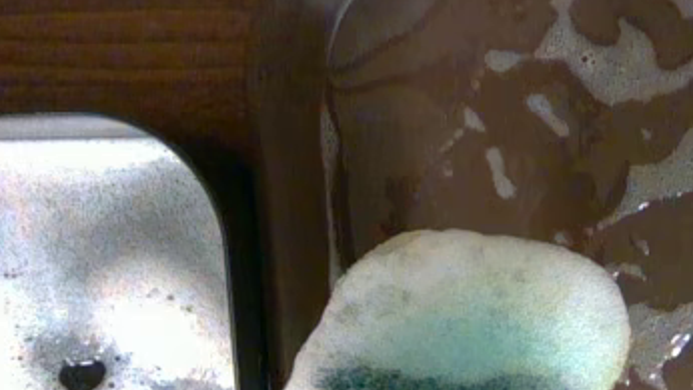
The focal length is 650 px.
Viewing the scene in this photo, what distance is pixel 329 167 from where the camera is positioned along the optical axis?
158 millimetres

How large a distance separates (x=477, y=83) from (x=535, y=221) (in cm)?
3.5

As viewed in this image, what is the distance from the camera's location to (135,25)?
0.17 meters

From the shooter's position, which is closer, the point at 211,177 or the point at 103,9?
the point at 211,177

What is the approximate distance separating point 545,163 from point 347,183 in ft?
0.15

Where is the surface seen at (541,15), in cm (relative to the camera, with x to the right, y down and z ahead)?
(4.4, -4.1, 14.3)

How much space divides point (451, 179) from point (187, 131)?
0.215ft

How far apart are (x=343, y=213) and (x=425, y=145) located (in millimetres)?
26

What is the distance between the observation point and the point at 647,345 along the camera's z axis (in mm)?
149

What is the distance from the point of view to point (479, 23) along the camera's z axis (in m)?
0.15

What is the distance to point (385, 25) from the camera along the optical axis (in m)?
0.15

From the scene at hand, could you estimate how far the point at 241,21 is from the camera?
160 mm

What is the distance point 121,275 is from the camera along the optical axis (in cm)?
17.4

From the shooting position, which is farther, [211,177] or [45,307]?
[45,307]

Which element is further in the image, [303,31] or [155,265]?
[155,265]

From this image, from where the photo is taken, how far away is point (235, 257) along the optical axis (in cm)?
13.1

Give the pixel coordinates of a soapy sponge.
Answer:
(463, 359)

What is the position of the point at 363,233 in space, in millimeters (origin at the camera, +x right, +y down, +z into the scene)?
(5, 9, 160)
